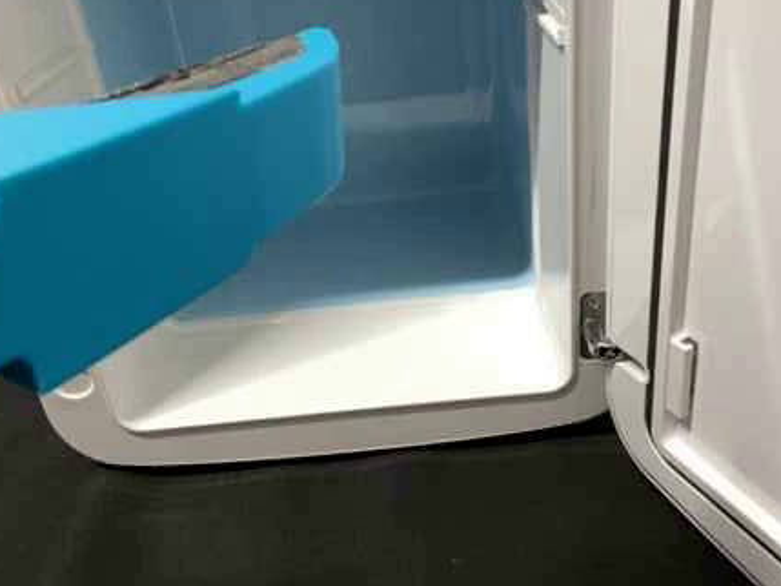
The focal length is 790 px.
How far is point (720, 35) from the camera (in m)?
0.250
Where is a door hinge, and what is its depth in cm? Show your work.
Pixel: (599, 346)
Edges: (583, 296), (607, 361)
Apparent size = √((607 - 583)² + (361 - 296)²) = 69 px
Real size ≈ 2.9 cm
Distance from the camera = focal length × real size / apparent size = 790 × 2.9 / 69 = 33.2 cm
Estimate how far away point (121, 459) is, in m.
0.377
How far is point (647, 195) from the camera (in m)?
0.295
